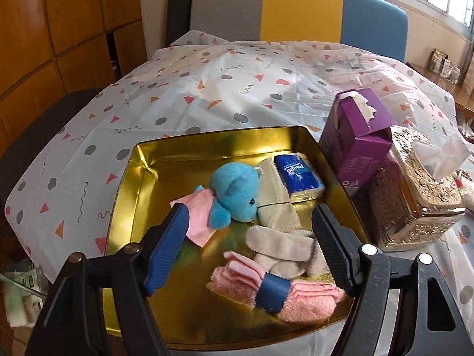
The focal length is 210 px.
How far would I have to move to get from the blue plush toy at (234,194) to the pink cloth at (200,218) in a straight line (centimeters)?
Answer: Approximately 4.8 centimeters.
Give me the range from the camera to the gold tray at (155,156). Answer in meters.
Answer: It's about 0.325 meters away.
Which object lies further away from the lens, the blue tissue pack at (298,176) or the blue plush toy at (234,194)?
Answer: I'd go with the blue tissue pack.
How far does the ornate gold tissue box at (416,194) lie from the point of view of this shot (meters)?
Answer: That's 0.178 meters.
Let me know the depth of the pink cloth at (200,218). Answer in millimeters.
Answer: Somewhere near 218 millimeters.
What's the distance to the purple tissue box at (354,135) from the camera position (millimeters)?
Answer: 218 millimeters or so.
